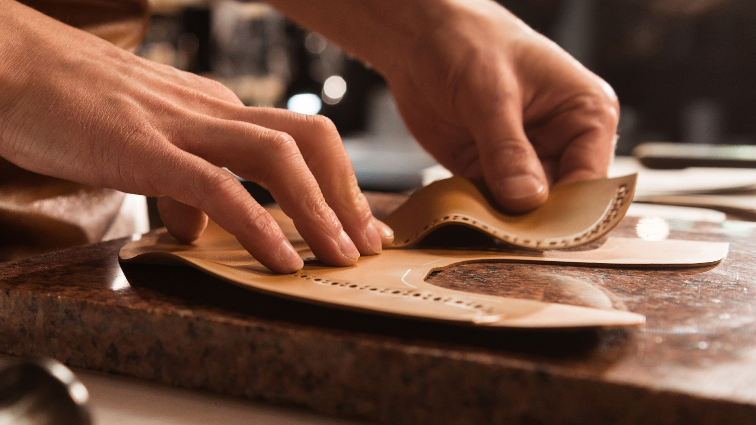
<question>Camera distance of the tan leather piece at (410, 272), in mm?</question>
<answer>About 354 mm.</answer>
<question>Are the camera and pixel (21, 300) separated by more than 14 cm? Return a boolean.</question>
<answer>True</answer>
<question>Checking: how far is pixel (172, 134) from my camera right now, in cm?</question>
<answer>About 37.2 cm.</answer>
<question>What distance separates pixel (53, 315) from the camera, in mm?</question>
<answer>About 327 mm.</answer>
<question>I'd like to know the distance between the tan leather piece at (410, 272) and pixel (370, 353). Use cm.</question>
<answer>About 7.7 cm.</answer>
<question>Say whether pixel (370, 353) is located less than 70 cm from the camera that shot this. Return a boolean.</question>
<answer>True</answer>
